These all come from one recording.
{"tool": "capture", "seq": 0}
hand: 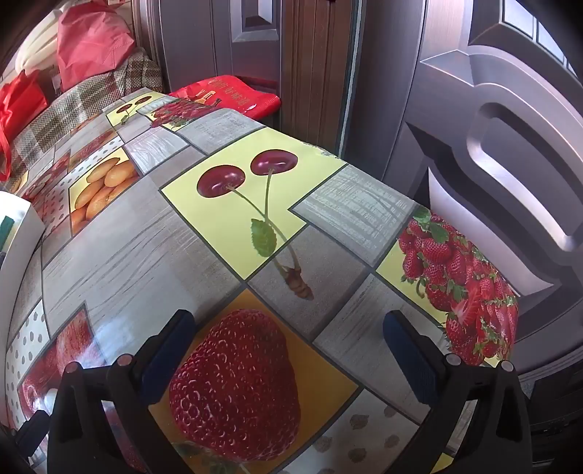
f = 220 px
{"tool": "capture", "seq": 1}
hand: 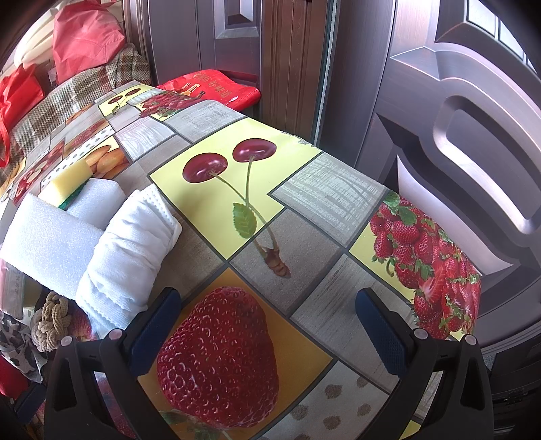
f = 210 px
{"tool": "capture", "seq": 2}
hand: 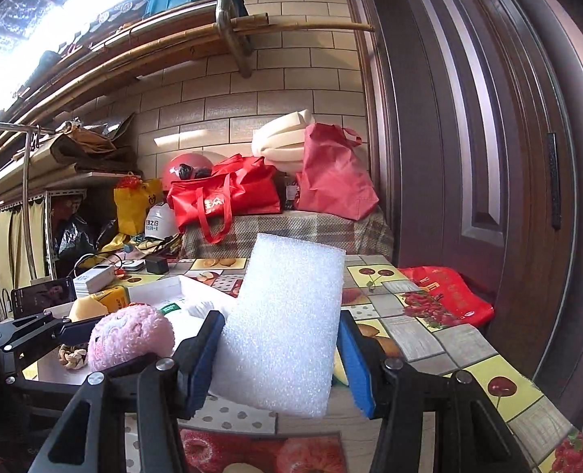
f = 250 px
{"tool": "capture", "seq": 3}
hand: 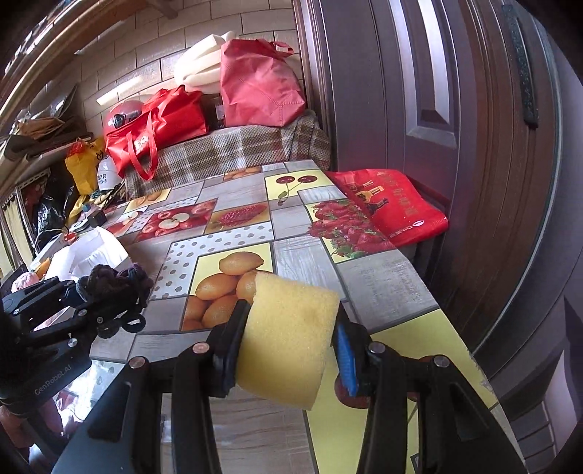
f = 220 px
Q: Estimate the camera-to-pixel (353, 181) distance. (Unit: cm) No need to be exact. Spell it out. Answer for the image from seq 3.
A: sixty-three centimetres
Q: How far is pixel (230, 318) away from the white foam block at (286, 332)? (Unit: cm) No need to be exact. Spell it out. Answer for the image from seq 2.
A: three centimetres
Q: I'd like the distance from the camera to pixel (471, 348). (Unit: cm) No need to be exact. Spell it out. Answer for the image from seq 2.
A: twenty-four centimetres
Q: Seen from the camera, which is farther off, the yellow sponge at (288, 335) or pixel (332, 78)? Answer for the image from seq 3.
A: pixel (332, 78)
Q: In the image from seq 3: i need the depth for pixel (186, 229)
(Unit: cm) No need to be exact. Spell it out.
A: thirty-five centimetres
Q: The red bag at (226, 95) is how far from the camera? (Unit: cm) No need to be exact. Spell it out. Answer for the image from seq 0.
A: fifty-one centimetres
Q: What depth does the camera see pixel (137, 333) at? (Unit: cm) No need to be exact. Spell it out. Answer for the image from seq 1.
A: six centimetres
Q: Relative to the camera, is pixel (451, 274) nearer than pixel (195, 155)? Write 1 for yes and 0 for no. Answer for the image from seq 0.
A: 1
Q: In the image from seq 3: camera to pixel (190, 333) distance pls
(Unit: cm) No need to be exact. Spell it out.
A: eighteen centimetres
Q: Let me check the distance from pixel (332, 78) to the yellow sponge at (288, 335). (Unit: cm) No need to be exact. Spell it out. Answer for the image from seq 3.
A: seventy centimetres
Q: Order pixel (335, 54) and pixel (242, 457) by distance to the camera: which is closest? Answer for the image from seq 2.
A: pixel (242, 457)
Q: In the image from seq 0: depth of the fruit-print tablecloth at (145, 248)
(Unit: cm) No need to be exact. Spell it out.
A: thirteen centimetres
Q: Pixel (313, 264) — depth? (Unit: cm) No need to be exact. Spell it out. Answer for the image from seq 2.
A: thirteen centimetres
